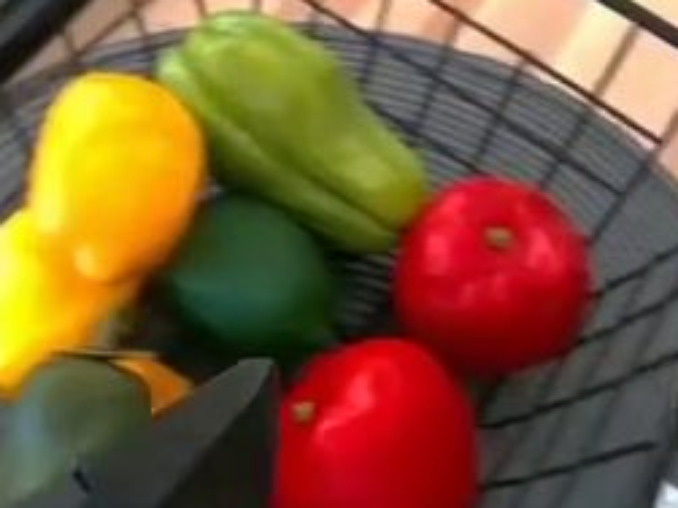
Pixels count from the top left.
**Question:** If you spun the picture half a turn, which of the red pepper at (492, 282) or the green pepper at (306, 149) would sit higher in the frame?
1: the red pepper
2: the green pepper
**Answer:** 1

**Question:** To place a cup beside the green pepper at (306, 149) on the side away from the red pepper at (492, 282), should it go right or left of the green pepper at (306, 149) in the image?
1: left
2: right
**Answer:** 1

**Question:** In top-left-origin pixel coordinates, would checking whether the y of the red pepper at (492, 282) is below the y of the green pepper at (306, 149) numerically return true?
1: yes
2: no
**Answer:** 2

